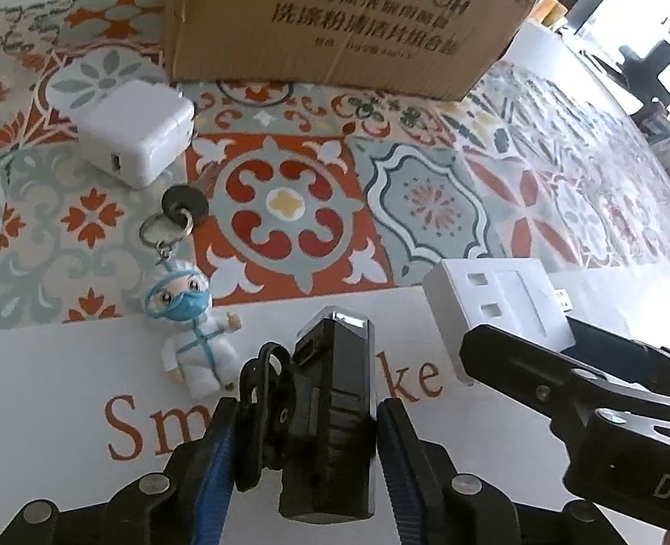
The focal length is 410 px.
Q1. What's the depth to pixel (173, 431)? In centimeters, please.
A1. 13.3cm

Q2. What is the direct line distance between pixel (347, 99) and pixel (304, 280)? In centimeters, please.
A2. 14.6cm

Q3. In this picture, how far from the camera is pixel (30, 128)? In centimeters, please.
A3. 16.5cm

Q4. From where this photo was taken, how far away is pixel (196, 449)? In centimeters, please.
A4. 8.7cm

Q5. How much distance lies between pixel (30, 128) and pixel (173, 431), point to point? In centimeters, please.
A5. 17.8cm

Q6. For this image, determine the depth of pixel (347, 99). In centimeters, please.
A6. 26.0cm

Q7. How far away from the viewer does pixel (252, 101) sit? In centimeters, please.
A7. 22.6cm

